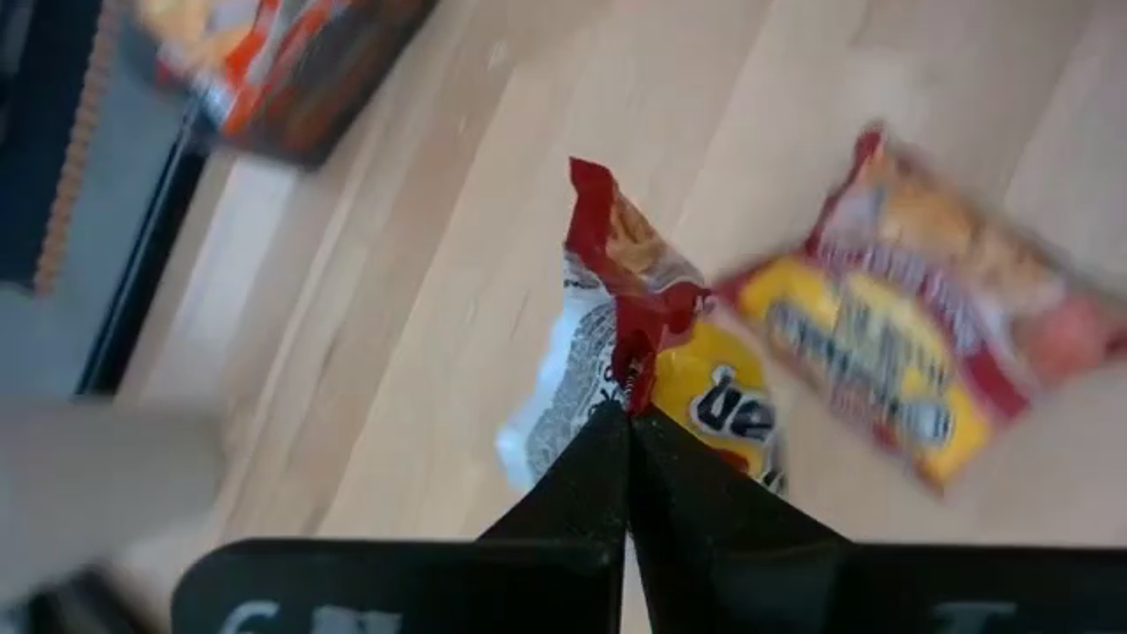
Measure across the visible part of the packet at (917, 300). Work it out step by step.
Real size ≈ 12.7 cm
Edges: (823, 210), (1028, 406)
Size in the image = √((1028 - 823)² + (406 - 210)²) = 284 px
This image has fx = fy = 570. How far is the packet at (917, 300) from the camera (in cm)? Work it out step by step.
Distance from the camera = focal length × real size / size in the image = 570 × 12.7 / 284 = 25.5 cm
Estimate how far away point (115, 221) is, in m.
0.462
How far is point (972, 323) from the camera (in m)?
0.255
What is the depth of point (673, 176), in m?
0.330
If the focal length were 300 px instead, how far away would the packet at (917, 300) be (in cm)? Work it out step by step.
Distance from the camera = focal length × real size / size in the image = 300 × 12.7 / 284 = 13.4 cm
